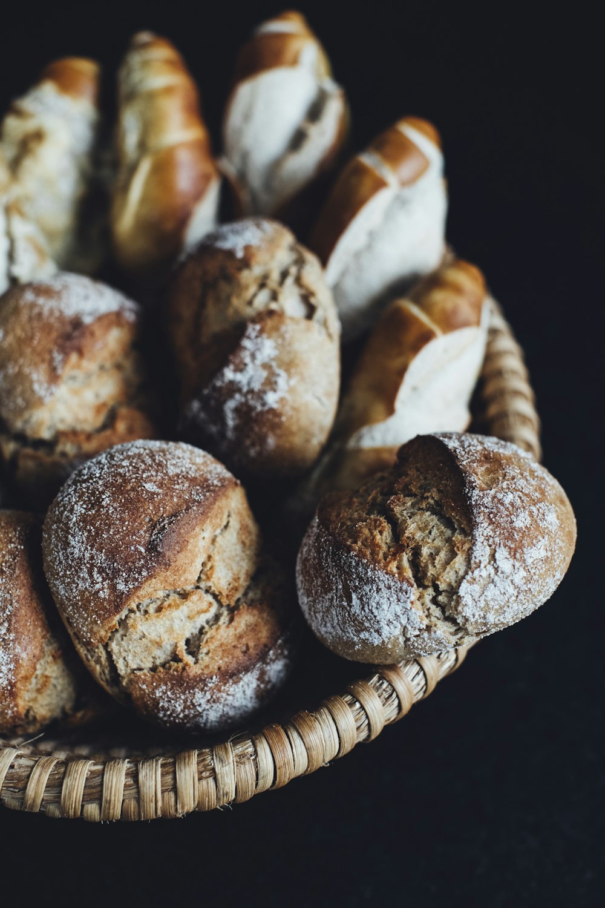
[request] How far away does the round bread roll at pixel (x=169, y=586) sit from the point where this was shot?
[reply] 39.2 centimeters.
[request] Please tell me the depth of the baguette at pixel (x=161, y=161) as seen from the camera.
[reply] 48.8 centimeters.
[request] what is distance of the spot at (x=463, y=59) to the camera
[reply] 62.6 centimeters.
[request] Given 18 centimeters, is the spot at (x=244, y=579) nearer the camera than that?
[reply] No.
